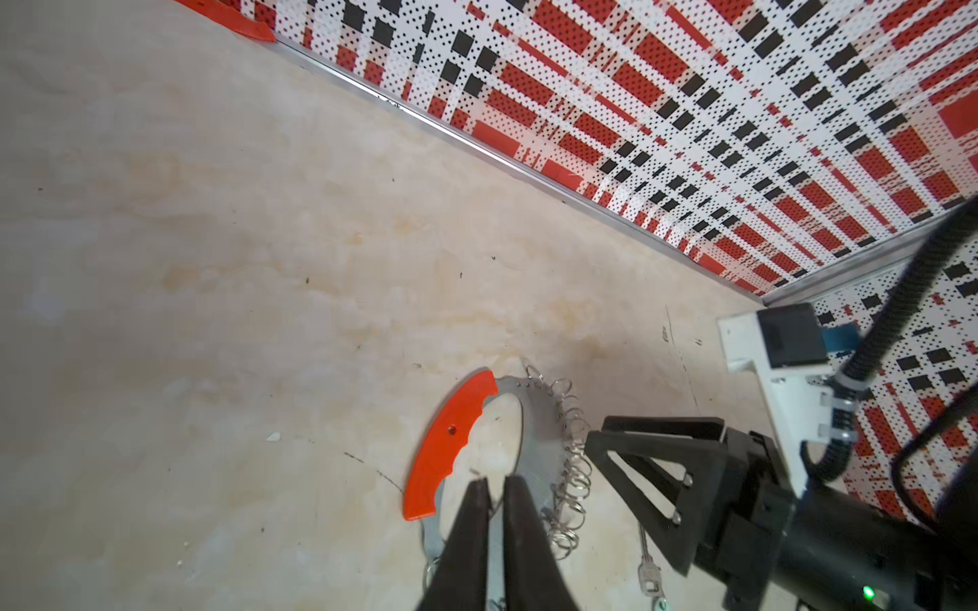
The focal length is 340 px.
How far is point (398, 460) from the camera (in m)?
0.235
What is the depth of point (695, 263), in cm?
63.1
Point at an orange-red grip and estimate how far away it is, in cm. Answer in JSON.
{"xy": [446, 438], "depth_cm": 25.6}
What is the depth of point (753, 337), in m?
0.189
